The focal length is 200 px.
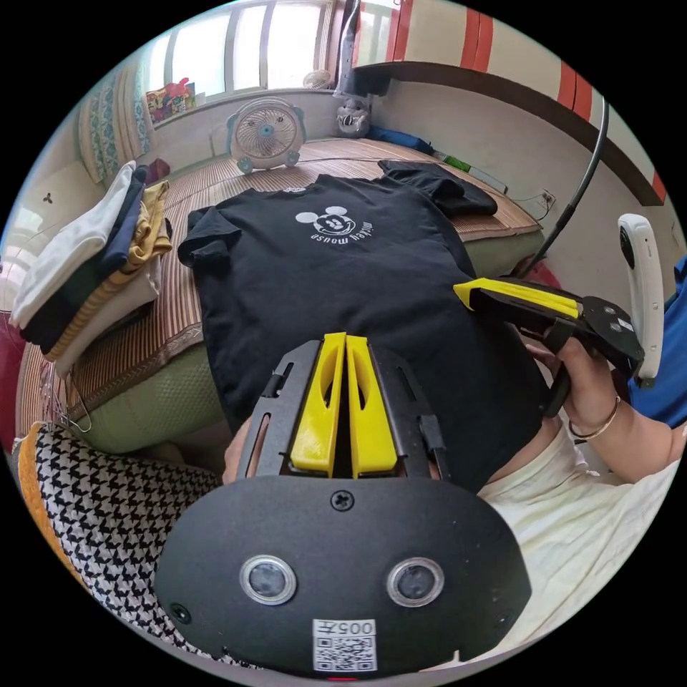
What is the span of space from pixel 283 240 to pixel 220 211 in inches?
9.31

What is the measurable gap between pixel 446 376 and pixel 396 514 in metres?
0.166

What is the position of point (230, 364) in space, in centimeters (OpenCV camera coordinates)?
(-15.1, 2.1, 23.4)

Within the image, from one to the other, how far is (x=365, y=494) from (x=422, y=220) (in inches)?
21.85

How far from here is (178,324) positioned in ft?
0.849

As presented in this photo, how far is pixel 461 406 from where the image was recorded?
0.170 m

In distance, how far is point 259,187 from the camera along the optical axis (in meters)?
0.488

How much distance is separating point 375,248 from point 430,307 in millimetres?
210

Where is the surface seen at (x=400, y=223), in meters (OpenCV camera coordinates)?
(0.127, -0.300, 0.420)

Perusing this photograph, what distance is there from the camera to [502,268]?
21.29 inches

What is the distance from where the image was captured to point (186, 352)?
0.821 feet

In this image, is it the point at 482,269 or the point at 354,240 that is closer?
the point at 354,240

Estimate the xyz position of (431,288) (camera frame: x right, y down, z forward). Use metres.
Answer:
(0.109, -0.078, 0.242)

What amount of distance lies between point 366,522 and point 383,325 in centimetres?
19.4

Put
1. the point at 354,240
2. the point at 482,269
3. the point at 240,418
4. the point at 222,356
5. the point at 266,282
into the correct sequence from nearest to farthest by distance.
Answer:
the point at 240,418, the point at 222,356, the point at 266,282, the point at 354,240, the point at 482,269

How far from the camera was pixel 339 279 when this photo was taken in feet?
1.004

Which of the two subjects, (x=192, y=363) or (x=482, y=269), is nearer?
(x=192, y=363)

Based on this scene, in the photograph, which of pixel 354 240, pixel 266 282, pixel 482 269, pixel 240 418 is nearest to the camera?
pixel 240 418

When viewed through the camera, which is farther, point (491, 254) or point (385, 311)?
point (491, 254)

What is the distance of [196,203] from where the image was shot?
447 mm

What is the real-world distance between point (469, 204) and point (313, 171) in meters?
0.570

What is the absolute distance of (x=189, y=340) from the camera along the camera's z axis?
25.0 centimetres

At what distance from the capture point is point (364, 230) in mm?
392
